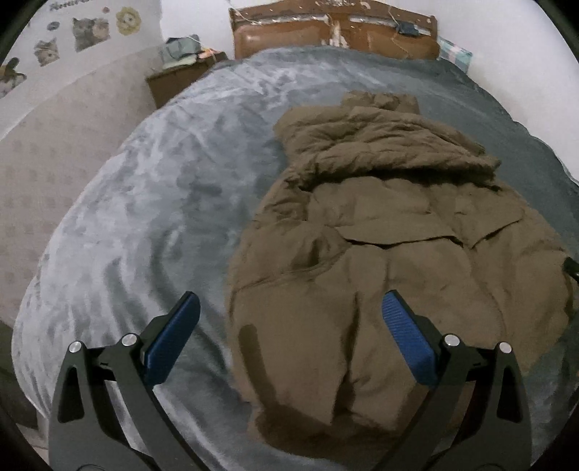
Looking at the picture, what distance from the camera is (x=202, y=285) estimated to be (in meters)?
0.255

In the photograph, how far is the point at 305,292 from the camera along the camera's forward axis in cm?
18.6

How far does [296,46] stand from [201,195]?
5.449 feet

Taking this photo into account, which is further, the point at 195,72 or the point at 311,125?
the point at 195,72

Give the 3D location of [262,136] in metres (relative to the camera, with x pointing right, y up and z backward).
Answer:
(-0.069, 0.222, -0.473)

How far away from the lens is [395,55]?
1.239 meters

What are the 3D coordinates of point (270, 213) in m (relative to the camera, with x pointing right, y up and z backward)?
(-0.026, 0.025, -0.268)

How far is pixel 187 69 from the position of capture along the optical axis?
1255mm

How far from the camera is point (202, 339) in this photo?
213mm

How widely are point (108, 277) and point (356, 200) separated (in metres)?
0.392

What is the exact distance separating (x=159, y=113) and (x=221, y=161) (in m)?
0.610

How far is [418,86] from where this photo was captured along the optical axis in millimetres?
841

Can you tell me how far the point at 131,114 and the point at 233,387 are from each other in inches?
77.26

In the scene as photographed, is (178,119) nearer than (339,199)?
No

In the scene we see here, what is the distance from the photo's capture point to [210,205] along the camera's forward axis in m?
0.340

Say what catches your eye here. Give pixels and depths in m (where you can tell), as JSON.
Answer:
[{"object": "worn wooden headboard", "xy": [333, 36]}, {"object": "olive-brown padded coat", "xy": [380, 236]}, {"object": "grey-blue plush blanket", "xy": [145, 217], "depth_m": 0.330}]

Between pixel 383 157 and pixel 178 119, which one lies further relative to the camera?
pixel 178 119

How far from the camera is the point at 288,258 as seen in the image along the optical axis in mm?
216
